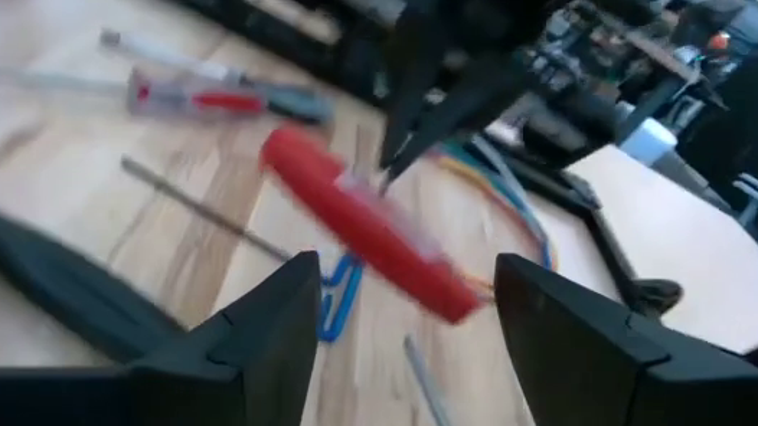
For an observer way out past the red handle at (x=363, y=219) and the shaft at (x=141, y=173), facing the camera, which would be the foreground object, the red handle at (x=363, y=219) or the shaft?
the shaft

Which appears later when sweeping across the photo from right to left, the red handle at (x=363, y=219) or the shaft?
the shaft

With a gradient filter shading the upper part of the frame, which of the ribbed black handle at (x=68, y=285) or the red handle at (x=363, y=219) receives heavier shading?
the red handle

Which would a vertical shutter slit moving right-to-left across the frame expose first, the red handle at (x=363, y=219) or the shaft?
the red handle

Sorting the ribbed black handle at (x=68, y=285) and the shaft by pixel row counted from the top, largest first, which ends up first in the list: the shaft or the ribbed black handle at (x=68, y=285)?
the ribbed black handle

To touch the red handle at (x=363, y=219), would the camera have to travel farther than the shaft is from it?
no

